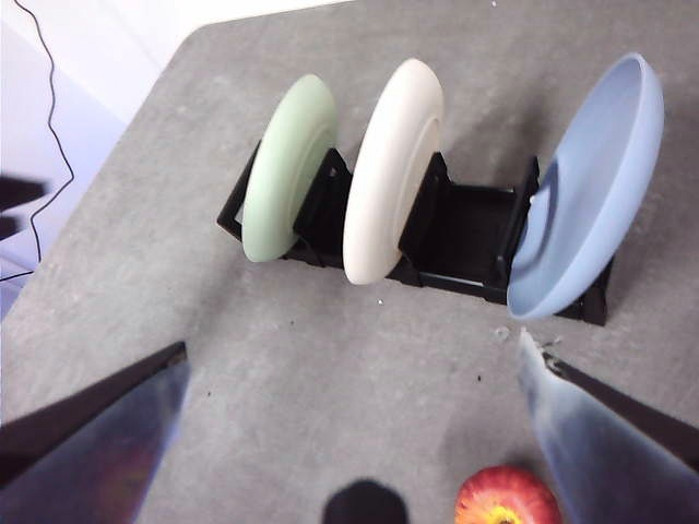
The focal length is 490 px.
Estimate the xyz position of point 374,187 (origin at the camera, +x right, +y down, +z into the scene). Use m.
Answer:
(0.011, -0.053, 0.354)

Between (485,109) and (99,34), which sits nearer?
(485,109)

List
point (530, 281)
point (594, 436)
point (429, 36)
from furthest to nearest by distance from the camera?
1. point (429, 36)
2. point (530, 281)
3. point (594, 436)

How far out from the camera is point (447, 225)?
20.05 inches

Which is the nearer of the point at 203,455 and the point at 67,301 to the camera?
the point at 203,455

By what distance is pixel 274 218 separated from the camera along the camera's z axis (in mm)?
458

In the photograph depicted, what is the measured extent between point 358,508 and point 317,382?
122 mm

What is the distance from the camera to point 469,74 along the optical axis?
23.84 inches

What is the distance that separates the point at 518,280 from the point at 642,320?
0.098 meters

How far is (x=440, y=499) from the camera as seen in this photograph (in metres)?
0.397

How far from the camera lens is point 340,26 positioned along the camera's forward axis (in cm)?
77.8

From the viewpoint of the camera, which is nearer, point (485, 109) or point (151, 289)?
point (485, 109)

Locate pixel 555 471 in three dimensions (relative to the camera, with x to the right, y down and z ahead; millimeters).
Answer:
(46, 49, 115)

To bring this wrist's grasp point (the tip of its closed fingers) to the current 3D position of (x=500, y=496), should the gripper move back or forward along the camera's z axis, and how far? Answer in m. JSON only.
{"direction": "forward", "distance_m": 0.188}

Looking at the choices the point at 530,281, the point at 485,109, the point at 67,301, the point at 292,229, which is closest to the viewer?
the point at 530,281

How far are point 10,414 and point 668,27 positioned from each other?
0.940 m

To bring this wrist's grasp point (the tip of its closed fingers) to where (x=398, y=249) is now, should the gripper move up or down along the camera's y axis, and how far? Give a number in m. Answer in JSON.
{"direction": "up", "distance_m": 0.036}

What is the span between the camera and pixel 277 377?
518mm

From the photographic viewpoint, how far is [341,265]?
1.777 feet

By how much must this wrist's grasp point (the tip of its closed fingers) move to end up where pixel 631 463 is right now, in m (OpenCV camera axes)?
(0.050, 0.011, -0.044)

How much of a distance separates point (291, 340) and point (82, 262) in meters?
0.448

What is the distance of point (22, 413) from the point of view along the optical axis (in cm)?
67.3

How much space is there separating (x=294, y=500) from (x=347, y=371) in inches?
4.86

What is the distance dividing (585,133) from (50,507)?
0.436 metres

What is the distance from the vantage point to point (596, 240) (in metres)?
0.277

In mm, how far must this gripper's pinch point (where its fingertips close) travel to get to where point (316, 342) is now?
392

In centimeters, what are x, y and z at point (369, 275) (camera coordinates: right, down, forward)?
(1.0, 1.3, 41.5)
